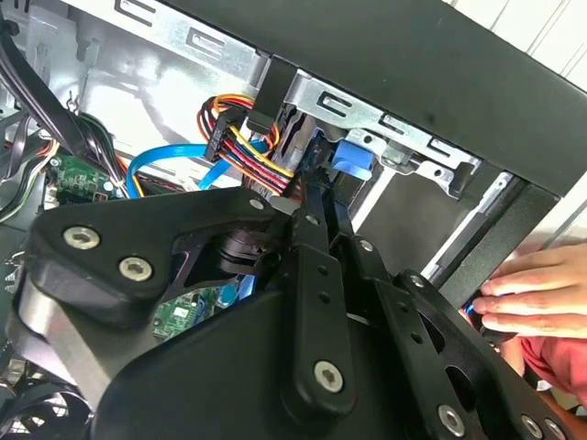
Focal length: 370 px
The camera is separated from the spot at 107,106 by 11.2 inches.
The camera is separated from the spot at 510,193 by 5.9 inches.
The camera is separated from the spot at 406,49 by 4.6 inches.
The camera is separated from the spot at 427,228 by 8.0 inches.
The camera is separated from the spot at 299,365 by 2.4 inches.
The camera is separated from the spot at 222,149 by 6.2 inches.
